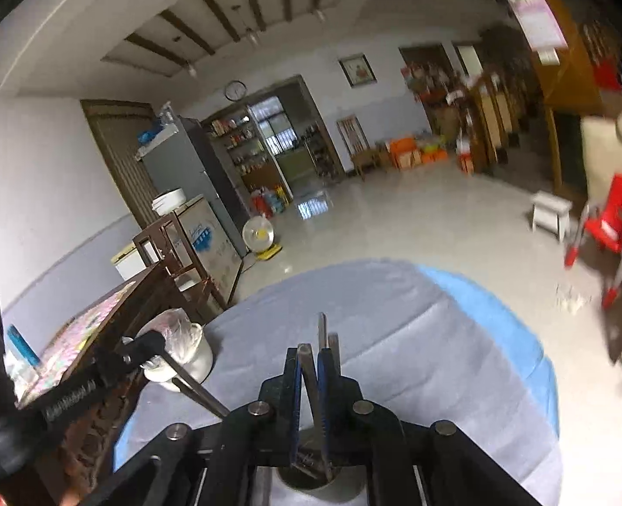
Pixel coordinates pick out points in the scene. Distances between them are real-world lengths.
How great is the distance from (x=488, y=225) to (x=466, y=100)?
158.5 centimetres

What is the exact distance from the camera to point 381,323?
489 millimetres

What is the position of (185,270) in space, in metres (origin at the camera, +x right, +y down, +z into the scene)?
(-0.809, 0.097, 1.595)

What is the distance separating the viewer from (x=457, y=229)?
1.83 metres

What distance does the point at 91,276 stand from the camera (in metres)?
1.48

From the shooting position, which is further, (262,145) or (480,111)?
(262,145)

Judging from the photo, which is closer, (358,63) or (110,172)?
(110,172)

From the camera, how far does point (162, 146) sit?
8.245 ft

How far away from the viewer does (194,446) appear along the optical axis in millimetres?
58

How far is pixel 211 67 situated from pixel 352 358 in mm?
4640

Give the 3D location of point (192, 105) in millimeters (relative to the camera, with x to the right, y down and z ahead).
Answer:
(-1998, -2610, 3809)

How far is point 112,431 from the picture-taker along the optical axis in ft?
1.41

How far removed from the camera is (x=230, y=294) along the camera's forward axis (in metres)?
2.30

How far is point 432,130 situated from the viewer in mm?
4189

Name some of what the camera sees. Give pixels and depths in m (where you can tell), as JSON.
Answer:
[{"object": "thin metal chopstick", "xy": [196, 392]}, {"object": "grey cylindrical utensil holder", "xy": [335, 494], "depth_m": 0.199}]

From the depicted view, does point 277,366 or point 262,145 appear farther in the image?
point 262,145

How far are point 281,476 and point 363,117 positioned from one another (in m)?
4.80

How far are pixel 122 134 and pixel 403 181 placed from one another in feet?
11.76
